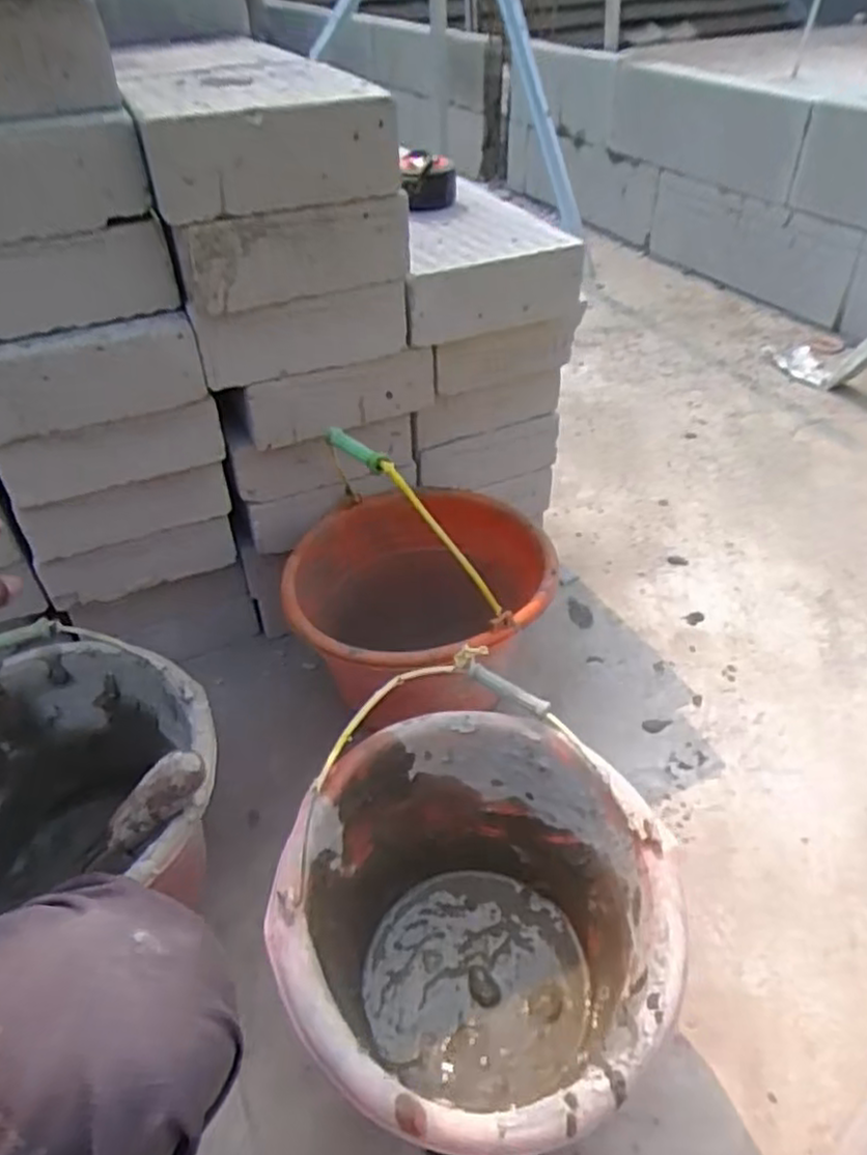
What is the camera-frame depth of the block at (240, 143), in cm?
69.6
